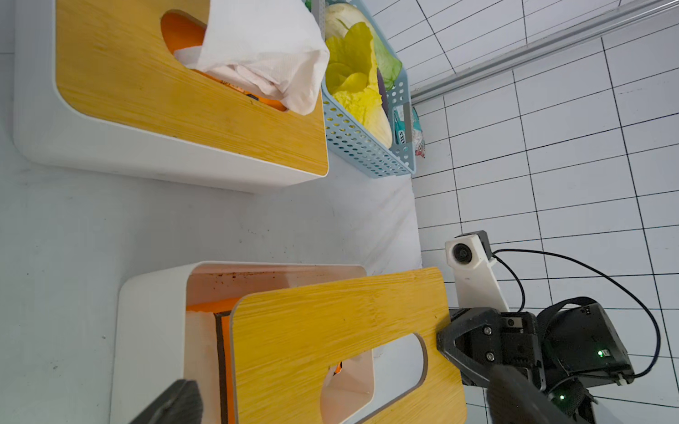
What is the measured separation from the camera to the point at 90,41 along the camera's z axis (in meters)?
0.144

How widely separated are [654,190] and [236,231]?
78.0cm

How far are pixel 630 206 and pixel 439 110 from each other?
0.454 m

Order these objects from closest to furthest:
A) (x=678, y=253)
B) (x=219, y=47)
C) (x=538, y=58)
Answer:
(x=219, y=47)
(x=678, y=253)
(x=538, y=58)

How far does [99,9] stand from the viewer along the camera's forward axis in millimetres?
149

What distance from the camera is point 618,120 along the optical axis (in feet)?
2.163

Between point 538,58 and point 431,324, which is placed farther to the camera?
point 538,58

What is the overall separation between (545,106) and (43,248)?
35.03 inches

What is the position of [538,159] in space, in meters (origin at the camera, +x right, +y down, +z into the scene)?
(0.455, -0.113, 0.730)

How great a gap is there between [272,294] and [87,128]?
12.2cm

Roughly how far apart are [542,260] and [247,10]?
2.522 ft

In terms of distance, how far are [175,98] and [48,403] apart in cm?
18.9

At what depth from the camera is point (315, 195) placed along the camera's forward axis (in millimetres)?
444

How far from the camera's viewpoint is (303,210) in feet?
1.366

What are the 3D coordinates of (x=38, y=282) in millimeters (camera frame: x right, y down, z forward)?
(-187, 41, 182)

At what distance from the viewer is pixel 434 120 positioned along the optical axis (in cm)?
86.8

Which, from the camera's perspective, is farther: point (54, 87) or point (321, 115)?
point (321, 115)

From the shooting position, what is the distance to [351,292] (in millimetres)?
196

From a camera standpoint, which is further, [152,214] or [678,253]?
[678,253]

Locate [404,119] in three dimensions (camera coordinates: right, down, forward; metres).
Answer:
(0.126, -0.167, 0.604)

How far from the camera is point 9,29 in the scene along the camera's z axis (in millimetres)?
189

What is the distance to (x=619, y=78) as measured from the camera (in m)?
0.664

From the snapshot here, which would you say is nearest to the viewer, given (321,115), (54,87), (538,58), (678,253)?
(54,87)
